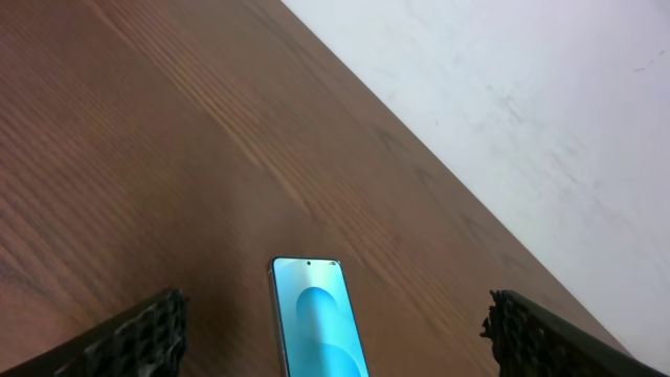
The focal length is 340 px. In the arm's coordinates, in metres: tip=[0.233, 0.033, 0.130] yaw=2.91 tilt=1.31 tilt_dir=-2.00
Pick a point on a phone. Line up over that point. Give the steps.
Phone: at (317, 331)
Going straight down, the gripper lands: below the picture
Offset right in the picture ≈ 0.084 m
Offset up in the picture ≈ 0.058 m
Picture right, in the arm's axes = (cos(yaw), sin(yaw)) = (cos(2.91), sin(2.91)) = (-0.973, 0.230)
Picture up, in the arm's axes = (-sin(yaw), cos(yaw)) = (-0.230, -0.973)
Move = offset right * picture right + offset up * picture up = 0.084 * (-0.973, 0.230) + 0.058 * (-0.230, -0.973) = (-0.095, -0.037) m
Target = tip + move = (0.233, 0.033) + (-0.095, -0.037) = (0.138, -0.004) m
Distance to move = sqrt((-0.095)^2 + (-0.037)^2) = 0.102 m
Lined up already (within 0.02 m)? 0.102 >= 0.02, so no
